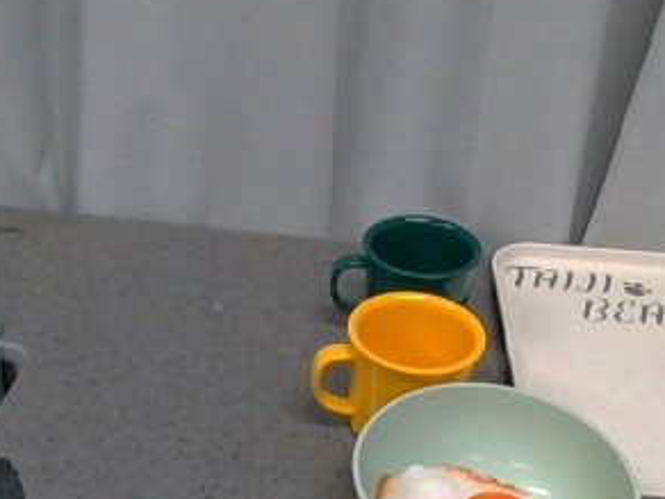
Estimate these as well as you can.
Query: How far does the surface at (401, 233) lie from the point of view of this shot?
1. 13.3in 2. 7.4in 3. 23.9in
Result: 3.
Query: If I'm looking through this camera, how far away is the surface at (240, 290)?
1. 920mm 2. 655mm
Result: 2.
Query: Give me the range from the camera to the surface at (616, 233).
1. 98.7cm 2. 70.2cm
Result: 2.
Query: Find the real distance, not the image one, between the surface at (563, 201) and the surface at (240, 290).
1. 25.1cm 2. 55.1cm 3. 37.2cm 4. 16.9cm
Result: 1.
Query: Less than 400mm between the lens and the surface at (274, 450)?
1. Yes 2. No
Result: 2.
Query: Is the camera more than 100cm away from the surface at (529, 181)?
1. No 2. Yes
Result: 1.
